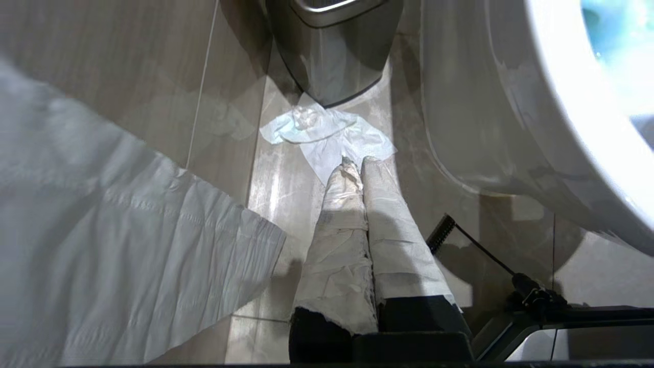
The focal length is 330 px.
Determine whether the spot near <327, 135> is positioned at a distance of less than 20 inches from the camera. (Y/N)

N

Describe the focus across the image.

fairly sharp in the middle, blurry at the near edges

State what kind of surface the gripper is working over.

It is working over a shiny tiled floor.

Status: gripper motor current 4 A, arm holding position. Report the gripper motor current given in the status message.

4 A

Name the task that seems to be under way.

picking up litter from a bathroom floor

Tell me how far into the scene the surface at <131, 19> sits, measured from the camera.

10.6 inches

